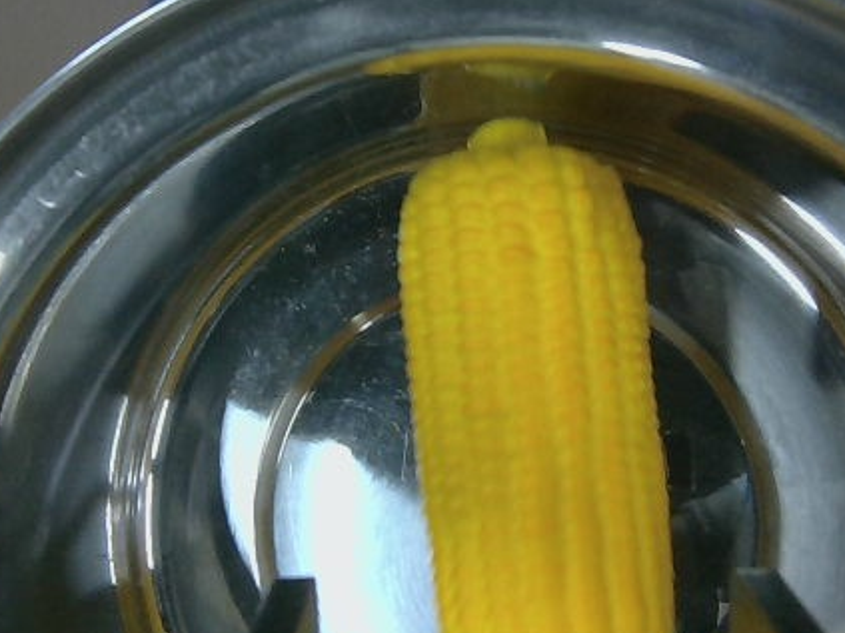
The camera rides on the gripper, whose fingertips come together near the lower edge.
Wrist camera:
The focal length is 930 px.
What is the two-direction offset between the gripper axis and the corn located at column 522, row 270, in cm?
The gripper should go 0.2 centimeters to the right and 5.7 centimeters up.
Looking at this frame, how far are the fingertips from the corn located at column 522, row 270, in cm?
The fingertips are 6.9 centimeters from the corn.
